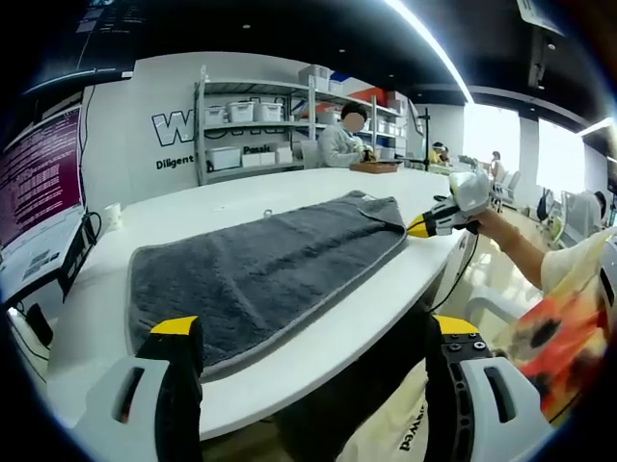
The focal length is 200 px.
Depth to the white table @ (318,337), please.
0.194 m
Estimate the distance between the camera and the grey towel @ (260,274).
0.284 m
camera to point (292,137) distance pls
3.070 m
Point (242,222) and point (222,70): which is further from the camera?
point (222,70)
which of point (167,338) and point (342,57) does the camera see from farther away
point (342,57)
From the camera's viewpoint, is point (181,264) closer in than point (246,151)? Answer yes or no.
yes
How far off is the grey towel @ (260,274) from the white table @ (318,337)?
0.130 m
